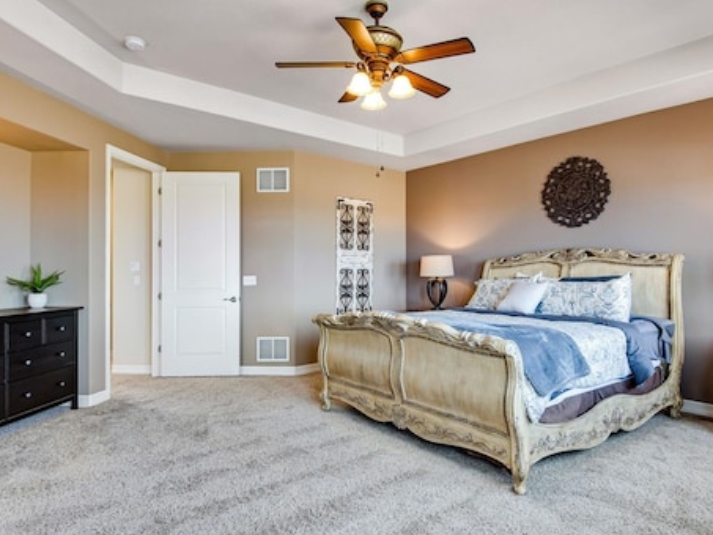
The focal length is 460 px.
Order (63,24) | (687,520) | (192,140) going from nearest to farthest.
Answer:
(687,520)
(63,24)
(192,140)

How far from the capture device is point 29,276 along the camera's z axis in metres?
4.49

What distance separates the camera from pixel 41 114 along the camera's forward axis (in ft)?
12.7

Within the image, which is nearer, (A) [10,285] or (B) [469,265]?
(A) [10,285]

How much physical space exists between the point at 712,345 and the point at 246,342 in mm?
4695

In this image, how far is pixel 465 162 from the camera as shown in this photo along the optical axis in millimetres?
5808

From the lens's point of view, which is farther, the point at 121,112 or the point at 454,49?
the point at 121,112

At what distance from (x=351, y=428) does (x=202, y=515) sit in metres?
1.40

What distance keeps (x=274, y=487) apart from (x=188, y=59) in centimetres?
322

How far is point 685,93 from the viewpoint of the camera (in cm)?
356

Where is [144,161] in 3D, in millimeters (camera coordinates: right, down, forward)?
(-2293, -1162, 5273)

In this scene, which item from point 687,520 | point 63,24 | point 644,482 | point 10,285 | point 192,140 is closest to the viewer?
point 687,520

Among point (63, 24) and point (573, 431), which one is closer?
point (573, 431)

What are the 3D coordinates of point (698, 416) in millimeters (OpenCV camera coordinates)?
(2853, 1241, 3663)

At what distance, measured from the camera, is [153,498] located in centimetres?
259

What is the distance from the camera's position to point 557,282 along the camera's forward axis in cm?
412

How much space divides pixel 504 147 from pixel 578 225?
1.33 metres

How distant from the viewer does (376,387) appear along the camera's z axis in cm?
352

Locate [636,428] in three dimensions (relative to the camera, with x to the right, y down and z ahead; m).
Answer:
(2.12, 1.22, 3.36)

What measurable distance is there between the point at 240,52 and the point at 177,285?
2.89 meters

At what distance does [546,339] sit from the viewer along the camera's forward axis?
9.15 ft

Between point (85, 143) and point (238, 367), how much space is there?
275 centimetres

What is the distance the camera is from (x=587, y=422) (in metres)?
2.80
